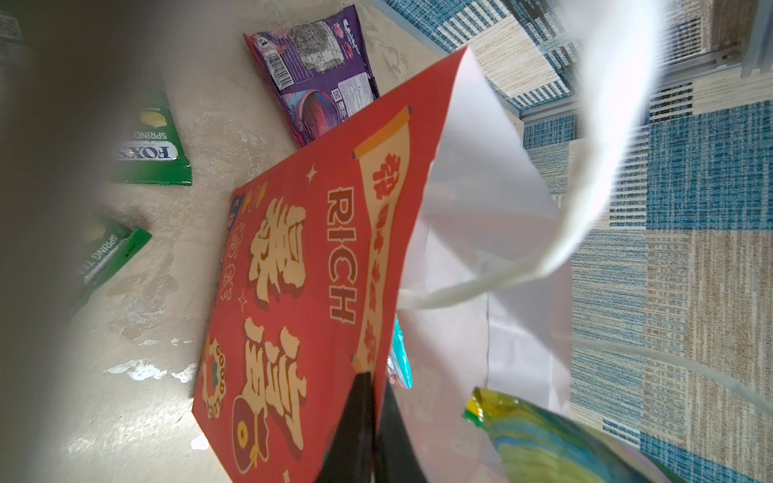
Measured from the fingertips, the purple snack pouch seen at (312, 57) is thirteen inches away.
